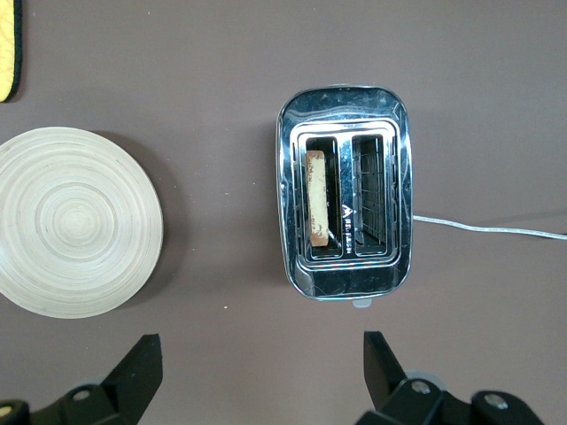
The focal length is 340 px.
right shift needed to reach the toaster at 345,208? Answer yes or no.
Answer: Yes.
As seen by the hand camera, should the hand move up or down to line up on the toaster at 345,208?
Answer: Go up to aim at the toaster at 345,208.
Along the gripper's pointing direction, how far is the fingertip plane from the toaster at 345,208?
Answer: 23.7 cm more.
